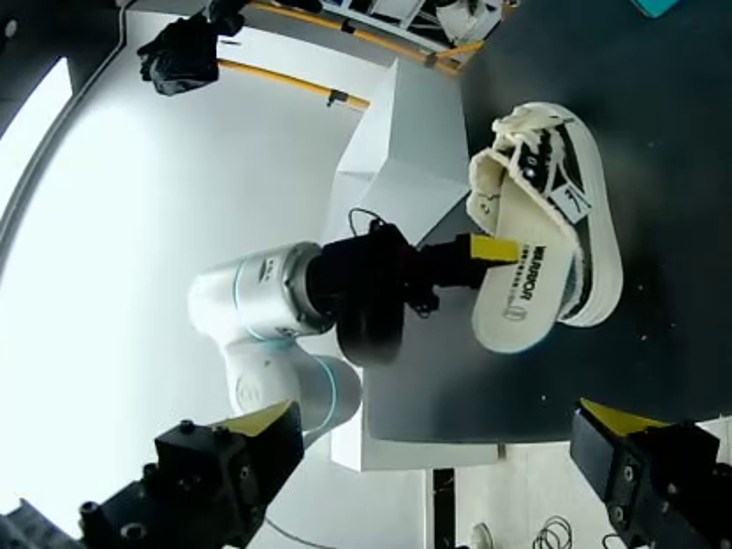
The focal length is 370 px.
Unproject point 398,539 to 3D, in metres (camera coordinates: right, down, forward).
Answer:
(0.089, 1.254, 1.440)

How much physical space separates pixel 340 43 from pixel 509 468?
8.090ft

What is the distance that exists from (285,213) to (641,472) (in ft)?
5.86

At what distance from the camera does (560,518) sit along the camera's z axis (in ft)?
3.07

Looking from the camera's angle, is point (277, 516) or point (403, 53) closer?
point (277, 516)

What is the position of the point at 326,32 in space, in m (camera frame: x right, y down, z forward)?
(-0.326, -1.517, 1.996)

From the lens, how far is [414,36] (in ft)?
6.79

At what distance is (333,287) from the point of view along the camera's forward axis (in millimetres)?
334

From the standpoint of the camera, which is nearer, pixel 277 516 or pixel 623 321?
pixel 623 321

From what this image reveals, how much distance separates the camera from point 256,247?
1663 mm

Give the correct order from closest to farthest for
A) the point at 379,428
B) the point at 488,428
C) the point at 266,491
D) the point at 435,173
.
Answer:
the point at 266,491, the point at 488,428, the point at 435,173, the point at 379,428

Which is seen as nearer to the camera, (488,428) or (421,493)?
(488,428)

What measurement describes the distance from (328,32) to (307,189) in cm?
111.2

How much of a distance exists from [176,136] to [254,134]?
1.409ft

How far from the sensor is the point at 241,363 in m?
0.38

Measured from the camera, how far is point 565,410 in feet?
0.94

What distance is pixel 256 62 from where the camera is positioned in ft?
6.09

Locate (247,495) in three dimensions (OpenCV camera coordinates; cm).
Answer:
(-3.5, 5.8, 8.4)

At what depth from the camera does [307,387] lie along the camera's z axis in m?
0.37

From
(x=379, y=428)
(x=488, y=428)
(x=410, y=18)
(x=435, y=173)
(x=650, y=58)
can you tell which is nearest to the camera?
(x=650, y=58)

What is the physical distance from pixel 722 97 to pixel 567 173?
16.3cm

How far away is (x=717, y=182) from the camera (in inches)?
6.87

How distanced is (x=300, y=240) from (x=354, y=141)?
978 millimetres
